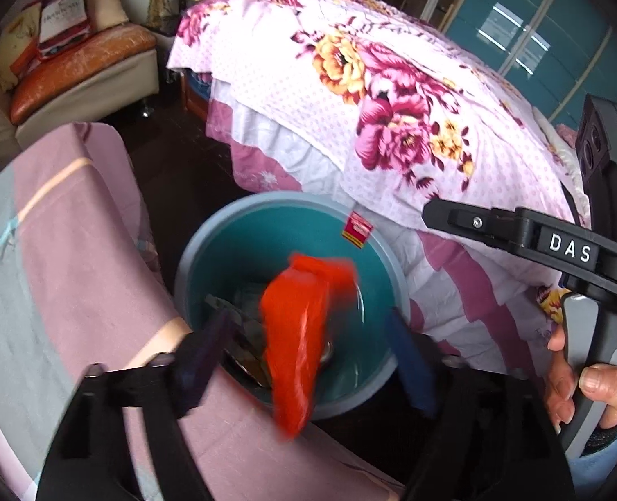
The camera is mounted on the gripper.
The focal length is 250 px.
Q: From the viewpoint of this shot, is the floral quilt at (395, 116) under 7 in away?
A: No
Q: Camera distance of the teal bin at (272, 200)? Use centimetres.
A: 27.3
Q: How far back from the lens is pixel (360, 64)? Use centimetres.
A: 26.1
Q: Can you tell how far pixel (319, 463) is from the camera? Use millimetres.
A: 123
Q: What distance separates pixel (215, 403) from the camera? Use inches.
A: 5.0
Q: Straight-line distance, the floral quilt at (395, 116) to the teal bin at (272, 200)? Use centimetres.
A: 18.2
